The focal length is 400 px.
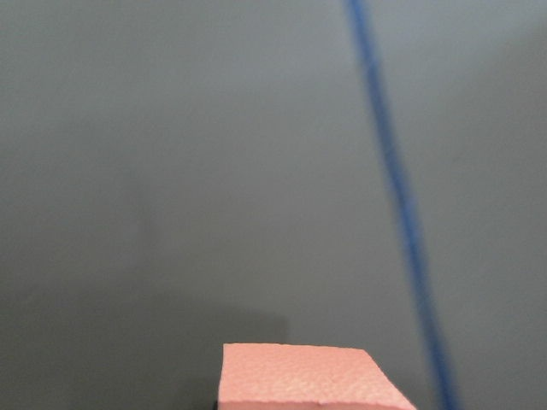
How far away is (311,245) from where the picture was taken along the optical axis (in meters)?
0.211

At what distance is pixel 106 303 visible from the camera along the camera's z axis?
196 millimetres

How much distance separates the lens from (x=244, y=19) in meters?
0.218

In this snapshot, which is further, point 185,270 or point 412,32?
point 412,32

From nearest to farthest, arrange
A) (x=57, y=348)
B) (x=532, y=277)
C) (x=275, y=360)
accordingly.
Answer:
(x=275, y=360), (x=57, y=348), (x=532, y=277)

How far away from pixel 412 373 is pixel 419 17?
0.200 metres

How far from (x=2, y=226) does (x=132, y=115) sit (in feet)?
0.274

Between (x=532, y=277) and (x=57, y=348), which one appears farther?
(x=532, y=277)

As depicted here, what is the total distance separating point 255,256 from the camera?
0.207m

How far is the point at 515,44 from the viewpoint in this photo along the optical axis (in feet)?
0.770

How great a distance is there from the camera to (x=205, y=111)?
0.693 ft

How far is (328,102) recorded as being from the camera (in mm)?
220

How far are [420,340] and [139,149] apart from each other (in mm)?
179

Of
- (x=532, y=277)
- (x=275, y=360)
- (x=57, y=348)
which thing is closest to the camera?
(x=275, y=360)

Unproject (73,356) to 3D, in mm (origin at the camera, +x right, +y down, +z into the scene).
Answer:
(-97, 73, 193)

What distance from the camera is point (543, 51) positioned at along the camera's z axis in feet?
0.776

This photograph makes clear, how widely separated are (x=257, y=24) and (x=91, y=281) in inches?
6.35

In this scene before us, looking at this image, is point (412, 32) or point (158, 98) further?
point (412, 32)

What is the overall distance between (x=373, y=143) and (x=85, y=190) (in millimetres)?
153

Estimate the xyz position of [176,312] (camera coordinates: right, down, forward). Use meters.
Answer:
(-0.049, 0.053, 0.200)

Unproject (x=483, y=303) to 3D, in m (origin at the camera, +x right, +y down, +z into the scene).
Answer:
(0.116, 0.053, 0.219)

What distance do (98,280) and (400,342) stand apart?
6.26 inches

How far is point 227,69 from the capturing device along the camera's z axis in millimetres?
215
